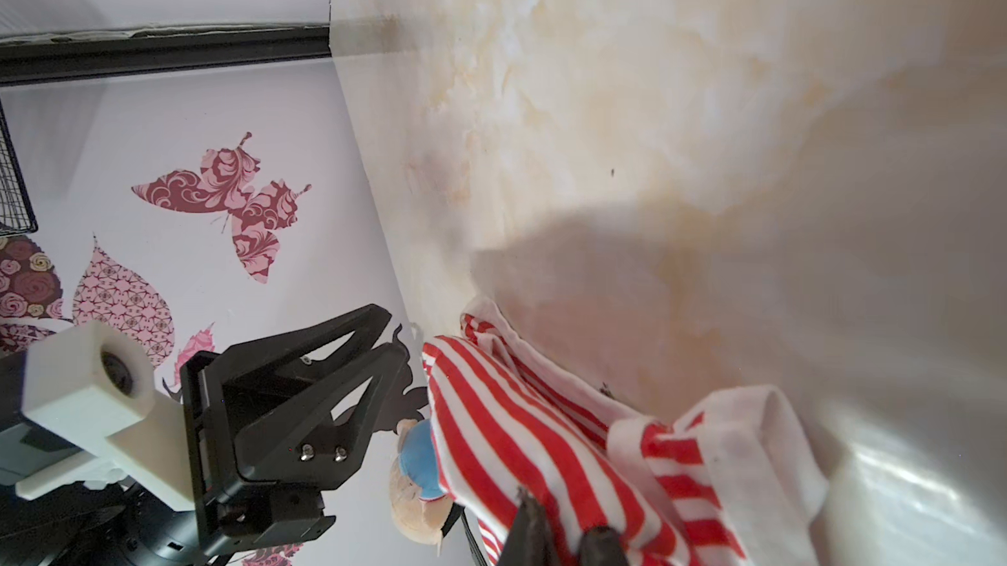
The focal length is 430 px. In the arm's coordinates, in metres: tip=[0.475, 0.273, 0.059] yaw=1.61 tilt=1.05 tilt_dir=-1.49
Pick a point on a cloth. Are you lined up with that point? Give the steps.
Cloth: pixel (707, 489)
Where the gripper would land, going straight down: (565, 525)
Error right in the picture ~ 0.012 m
Error up in the picture ~ 0.007 m
Picture right, in the arm's axes = (cos(yaw), sin(yaw)) = (cos(1.61), sin(1.61)) = (-0.039, 0.999)
Picture up, in the arm's axes = (-sin(yaw), cos(yaw)) = (-0.999, -0.039)
Move = error right * picture right + error up * picture up = 0.012 * (-0.039, 0.999) + 0.007 * (-0.999, -0.039) = (-0.007, 0.012) m
Goal = tip + move = (0.475, 0.273) + (-0.007, 0.012) = (0.468, 0.285) m
Length of the move = sqrt((-0.007)**2 + 0.012**2) = 0.014 m
Lined up (within 0.02 m)? 0.014 < 0.02, so yes
